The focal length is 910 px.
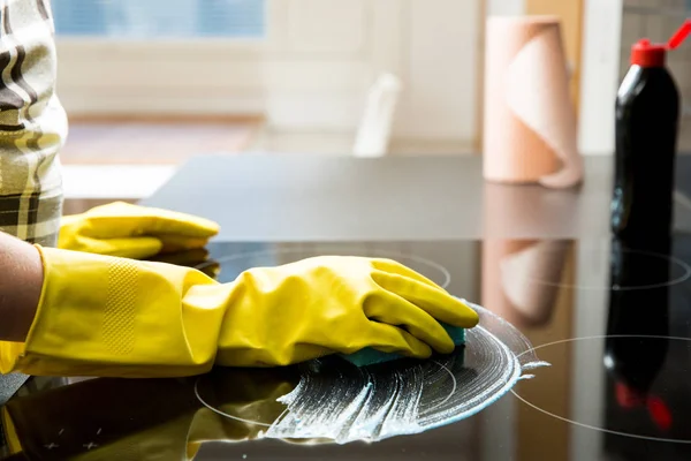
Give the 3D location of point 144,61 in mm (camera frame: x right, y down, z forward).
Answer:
(-712, -598, 3221)

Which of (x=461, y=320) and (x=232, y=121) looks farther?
(x=232, y=121)

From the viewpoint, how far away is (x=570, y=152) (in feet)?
4.21

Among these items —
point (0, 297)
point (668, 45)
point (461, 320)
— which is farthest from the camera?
point (668, 45)

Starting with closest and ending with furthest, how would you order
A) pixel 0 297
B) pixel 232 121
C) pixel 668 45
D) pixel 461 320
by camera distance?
1. pixel 0 297
2. pixel 461 320
3. pixel 668 45
4. pixel 232 121

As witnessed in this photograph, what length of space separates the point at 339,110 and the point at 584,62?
1285 mm

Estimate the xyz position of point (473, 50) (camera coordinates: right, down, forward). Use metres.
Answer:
(0.44, -0.62, 3.11)

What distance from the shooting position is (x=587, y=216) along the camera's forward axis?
3.72ft

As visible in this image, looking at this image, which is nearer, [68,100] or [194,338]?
[194,338]

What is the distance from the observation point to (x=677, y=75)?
123 centimetres

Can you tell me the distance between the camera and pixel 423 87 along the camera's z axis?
124 inches

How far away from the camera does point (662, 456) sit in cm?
49

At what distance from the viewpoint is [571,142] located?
127 centimetres

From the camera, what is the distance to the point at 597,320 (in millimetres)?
736

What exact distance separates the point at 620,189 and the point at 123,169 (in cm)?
156

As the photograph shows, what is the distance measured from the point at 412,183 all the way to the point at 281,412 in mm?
847

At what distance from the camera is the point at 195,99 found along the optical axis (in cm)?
322

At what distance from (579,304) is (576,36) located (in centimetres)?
145

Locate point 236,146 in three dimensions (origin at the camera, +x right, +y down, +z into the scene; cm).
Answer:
(-30, -23, 253)

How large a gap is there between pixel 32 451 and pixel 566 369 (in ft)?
1.15

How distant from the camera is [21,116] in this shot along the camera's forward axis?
652 millimetres

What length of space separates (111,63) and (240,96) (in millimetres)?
475

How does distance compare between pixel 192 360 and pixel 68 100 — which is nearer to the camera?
pixel 192 360
